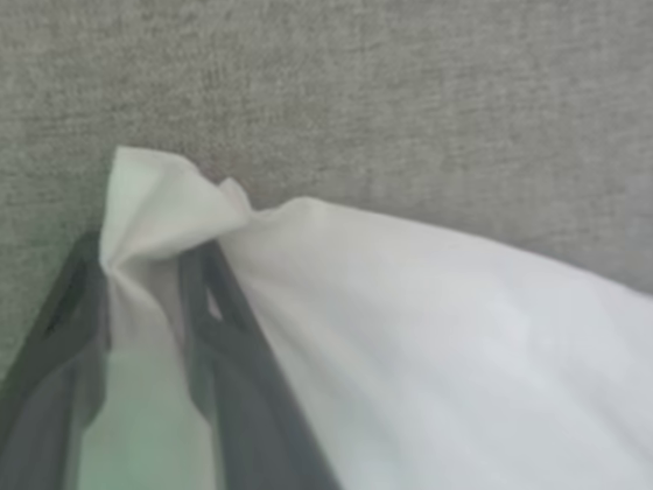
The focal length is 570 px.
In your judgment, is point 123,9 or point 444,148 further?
point 444,148

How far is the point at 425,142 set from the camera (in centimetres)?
10.5

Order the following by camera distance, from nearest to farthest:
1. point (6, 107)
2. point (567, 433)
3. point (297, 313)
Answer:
1. point (6, 107)
2. point (297, 313)
3. point (567, 433)

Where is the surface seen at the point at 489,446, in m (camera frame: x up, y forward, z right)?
(-0.037, 0.120, 0.029)

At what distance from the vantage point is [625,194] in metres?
0.126

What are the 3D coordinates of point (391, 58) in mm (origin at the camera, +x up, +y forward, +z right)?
(31, 100, 11)

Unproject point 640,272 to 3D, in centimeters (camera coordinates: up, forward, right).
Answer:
(-0.5, 13.1, 6.0)

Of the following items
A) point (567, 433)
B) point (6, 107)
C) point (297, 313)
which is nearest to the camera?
point (6, 107)

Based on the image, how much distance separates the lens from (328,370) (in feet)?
0.341

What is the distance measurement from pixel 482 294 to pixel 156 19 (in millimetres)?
75

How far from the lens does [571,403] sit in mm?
125

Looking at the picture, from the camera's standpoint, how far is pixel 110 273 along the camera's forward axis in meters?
0.084

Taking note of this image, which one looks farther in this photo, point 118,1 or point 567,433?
point 567,433

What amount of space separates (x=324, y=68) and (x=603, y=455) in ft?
0.312

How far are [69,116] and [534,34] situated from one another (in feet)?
0.274

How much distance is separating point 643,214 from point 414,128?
0.054 metres

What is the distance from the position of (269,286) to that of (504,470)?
0.060 meters

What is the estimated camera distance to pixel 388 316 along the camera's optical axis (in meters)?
0.107

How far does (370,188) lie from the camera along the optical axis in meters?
0.102

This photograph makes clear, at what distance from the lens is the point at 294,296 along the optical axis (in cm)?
10.0

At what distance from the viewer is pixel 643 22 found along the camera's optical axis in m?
0.122

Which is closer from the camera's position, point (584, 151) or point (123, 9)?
point (123, 9)
